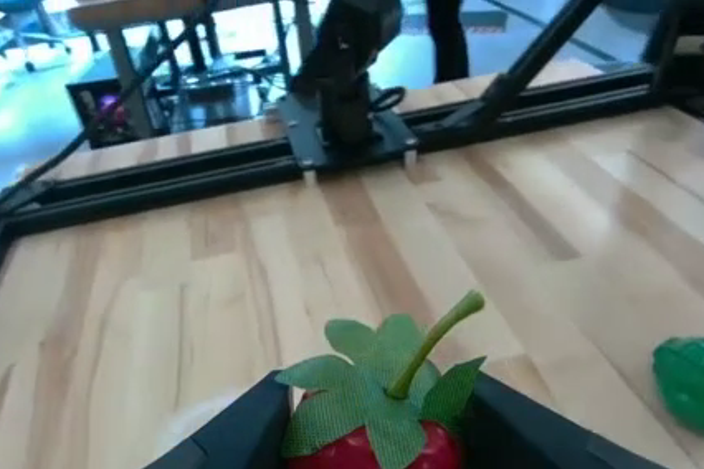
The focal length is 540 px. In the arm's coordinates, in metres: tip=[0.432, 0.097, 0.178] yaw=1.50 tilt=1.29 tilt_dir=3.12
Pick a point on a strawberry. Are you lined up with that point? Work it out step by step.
Strawberry: at (379, 446)
Where the gripper would land if it went straight down: (370, 393)
Gap right in the picture ≈ 0.001 m
Gap up in the picture ≈ -0.022 m
Picture right, in the arm's axes = (cos(yaw), sin(yaw)) = (cos(1.50), sin(1.50)) = (0.071, 0.997)
Picture up, in the arm's axes = (-sin(yaw), cos(yaw)) = (-0.997, 0.071)
Move = gap right × picture right + gap up × picture up = 0.001 × (0.071, 0.997) + (-0.022) × (-0.997, 0.071) = (0.022, -0.001) m
New position = tip + move = (0.432, 0.097) + (0.022, -0.001) = (0.454, 0.096) m
Length of the move = √(0.022² + (-0.001)²) = 0.022 m
Lined up (within 0.02 m)? 0.022 ≥ 0.02, so no
